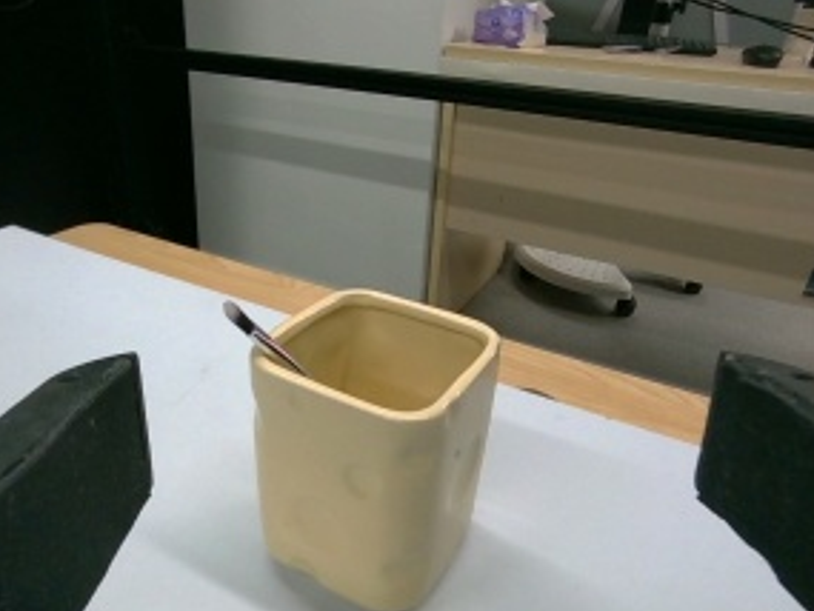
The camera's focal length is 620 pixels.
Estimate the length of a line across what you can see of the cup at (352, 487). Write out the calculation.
Actual size ~ 12.9 cm
Endpoints: (334, 592), (387, 294)
Size in the image = sqrt((387 - 334)**2 + (592 - 294)**2) = 303 px
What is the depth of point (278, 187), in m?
1.748
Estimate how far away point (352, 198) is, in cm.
164.0
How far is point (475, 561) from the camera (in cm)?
28.6
